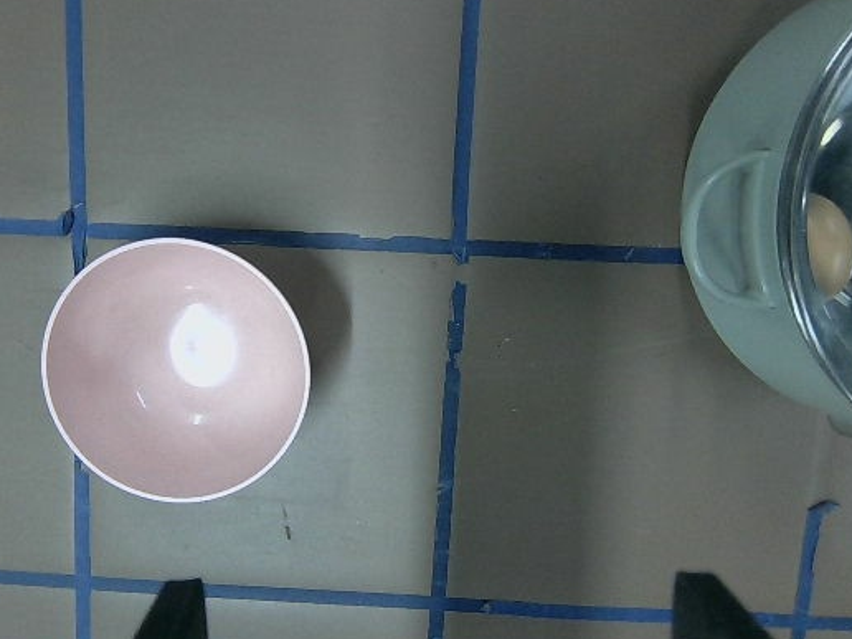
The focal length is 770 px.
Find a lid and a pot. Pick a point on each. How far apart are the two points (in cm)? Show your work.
Lid: at (837, 236), depth ≈ 39.2 cm
Pot: at (790, 198), depth ≈ 33.7 cm
Gap in the image plane ≈ 5.6 cm
Depth gap = 39.2 - 33.7 = 5.5 cm
Distance = sqrt(gap in the image plane^2 + depth gap^2) = sqrt(5.6^2 + 5.5^2) = 7.8 cm
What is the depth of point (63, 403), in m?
0.43
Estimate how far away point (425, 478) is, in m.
0.50
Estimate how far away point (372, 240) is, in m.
0.48
